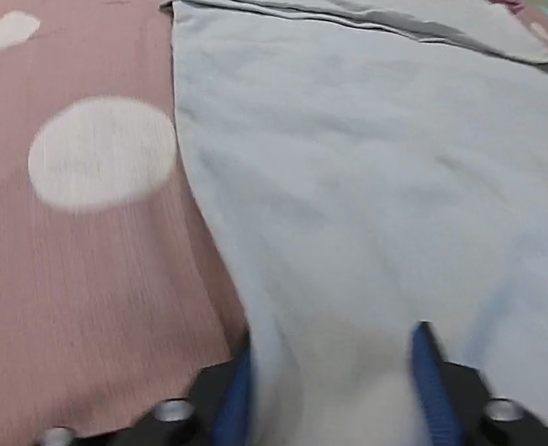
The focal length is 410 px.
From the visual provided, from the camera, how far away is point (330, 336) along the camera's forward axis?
0.398 feet

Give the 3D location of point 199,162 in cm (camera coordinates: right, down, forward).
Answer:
(-3.0, -2.4, 16.0)

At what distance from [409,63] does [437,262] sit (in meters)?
0.18

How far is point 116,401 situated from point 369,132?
0.16 m

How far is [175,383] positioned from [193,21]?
0.727ft

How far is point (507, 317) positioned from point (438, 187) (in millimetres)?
70

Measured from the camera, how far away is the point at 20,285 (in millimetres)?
117

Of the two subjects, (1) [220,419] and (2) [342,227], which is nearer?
(1) [220,419]

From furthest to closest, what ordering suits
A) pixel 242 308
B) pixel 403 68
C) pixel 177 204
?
pixel 403 68 → pixel 177 204 → pixel 242 308

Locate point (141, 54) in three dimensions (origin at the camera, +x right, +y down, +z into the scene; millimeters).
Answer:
(-79, -95, 214)

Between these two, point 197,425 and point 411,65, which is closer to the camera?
point 197,425

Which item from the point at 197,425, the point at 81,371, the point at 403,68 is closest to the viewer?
the point at 197,425

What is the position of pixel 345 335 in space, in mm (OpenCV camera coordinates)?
(22, 35, 122)

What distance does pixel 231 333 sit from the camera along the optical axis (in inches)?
4.72

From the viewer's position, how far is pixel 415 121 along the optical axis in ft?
0.69

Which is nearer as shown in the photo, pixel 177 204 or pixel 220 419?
pixel 220 419

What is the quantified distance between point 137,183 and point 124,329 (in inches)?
2.33

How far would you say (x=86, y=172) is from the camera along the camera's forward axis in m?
0.15

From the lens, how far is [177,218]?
0.14m

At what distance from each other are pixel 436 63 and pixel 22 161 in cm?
28.2

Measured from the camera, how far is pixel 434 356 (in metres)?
0.10

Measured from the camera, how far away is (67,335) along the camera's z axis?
0.11 metres

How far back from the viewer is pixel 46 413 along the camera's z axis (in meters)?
0.09
